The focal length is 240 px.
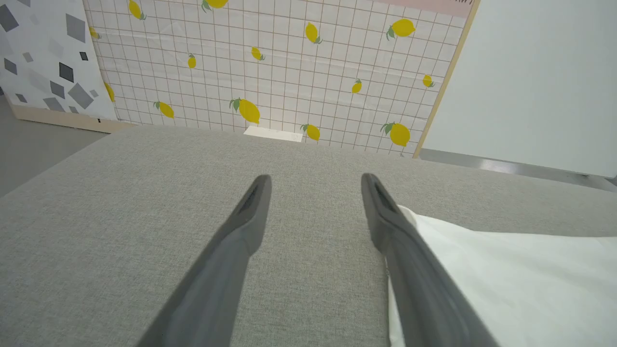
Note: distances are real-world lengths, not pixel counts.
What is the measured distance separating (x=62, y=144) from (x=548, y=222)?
149.5cm

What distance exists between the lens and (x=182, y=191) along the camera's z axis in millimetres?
279

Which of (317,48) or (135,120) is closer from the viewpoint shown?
(317,48)

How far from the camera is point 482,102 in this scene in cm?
99.7

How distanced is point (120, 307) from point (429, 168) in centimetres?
42.4

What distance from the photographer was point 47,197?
0.822 feet

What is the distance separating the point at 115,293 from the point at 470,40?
1181mm

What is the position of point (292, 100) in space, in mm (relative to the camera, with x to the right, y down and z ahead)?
(-53, -244, 891)

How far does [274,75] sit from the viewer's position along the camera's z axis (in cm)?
84.8

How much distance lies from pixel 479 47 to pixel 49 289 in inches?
49.02

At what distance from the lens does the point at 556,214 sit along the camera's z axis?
326 millimetres

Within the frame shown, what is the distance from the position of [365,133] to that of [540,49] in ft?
2.441

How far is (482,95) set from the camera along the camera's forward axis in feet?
3.219

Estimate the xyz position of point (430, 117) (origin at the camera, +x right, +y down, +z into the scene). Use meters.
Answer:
(0.462, -0.177, 0.877)

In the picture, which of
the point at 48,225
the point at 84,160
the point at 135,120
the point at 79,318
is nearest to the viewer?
the point at 79,318

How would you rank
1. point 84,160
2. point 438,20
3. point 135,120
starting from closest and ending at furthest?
point 84,160, point 438,20, point 135,120

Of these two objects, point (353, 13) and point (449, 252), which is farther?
point (353, 13)

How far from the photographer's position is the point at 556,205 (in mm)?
347

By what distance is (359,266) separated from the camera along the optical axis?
0.217 metres

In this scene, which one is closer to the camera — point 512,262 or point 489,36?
point 512,262

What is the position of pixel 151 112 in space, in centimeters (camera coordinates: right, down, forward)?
(-64.1, -22.0, 96.9)

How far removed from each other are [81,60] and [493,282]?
51.68 inches

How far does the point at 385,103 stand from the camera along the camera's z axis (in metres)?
0.864
